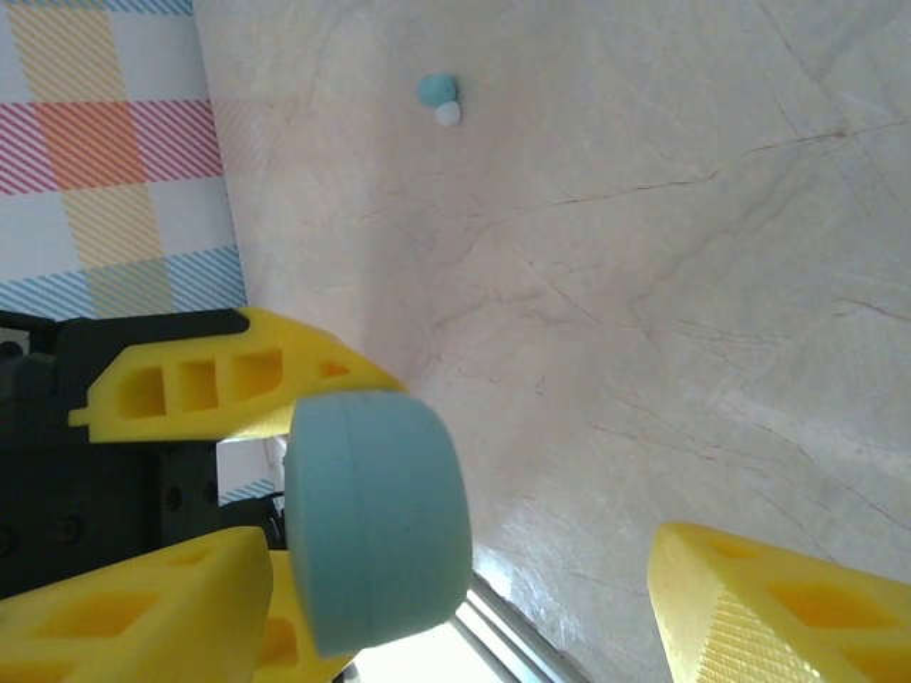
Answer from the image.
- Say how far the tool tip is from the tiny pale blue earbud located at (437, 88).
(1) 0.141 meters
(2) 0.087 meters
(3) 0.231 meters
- (3) 0.231 meters
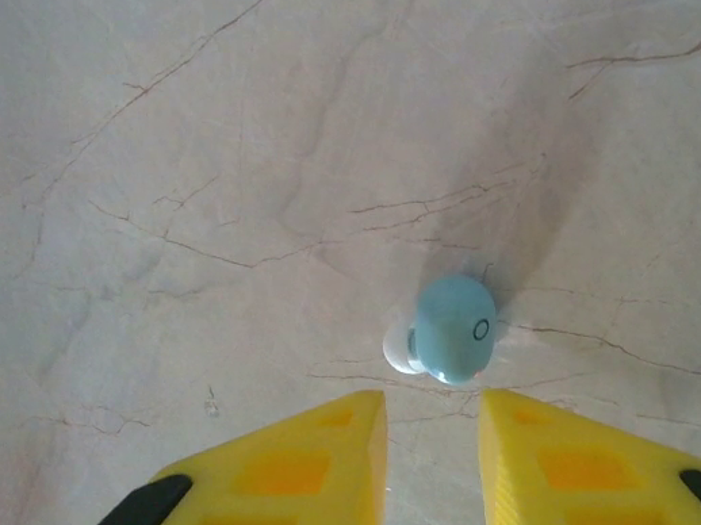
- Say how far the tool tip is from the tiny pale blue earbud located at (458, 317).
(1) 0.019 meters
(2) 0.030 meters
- (1) 0.019 meters
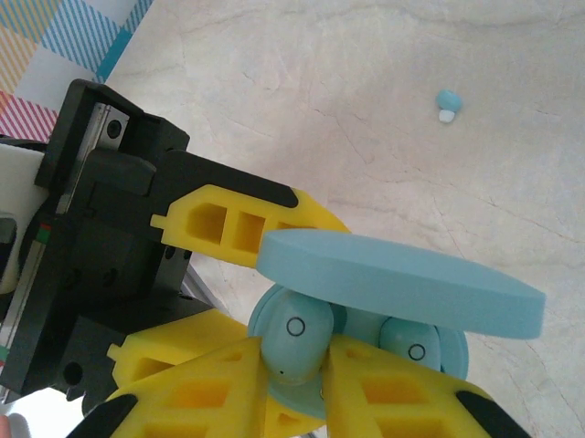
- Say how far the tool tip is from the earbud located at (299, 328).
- 0.019 meters
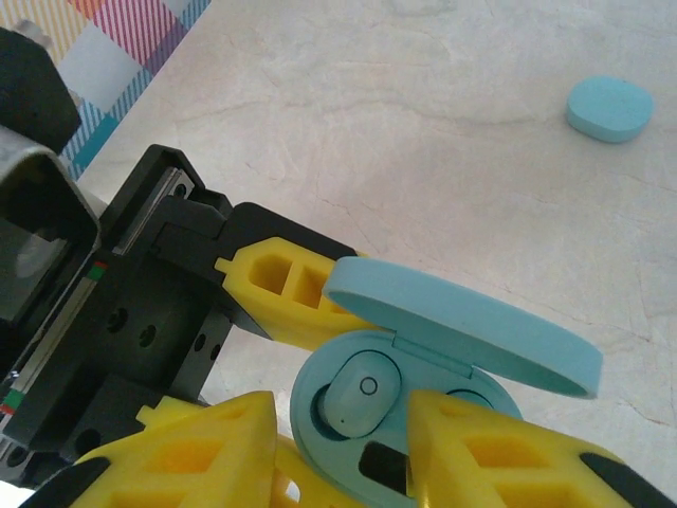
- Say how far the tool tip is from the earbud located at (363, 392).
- 0.008 meters
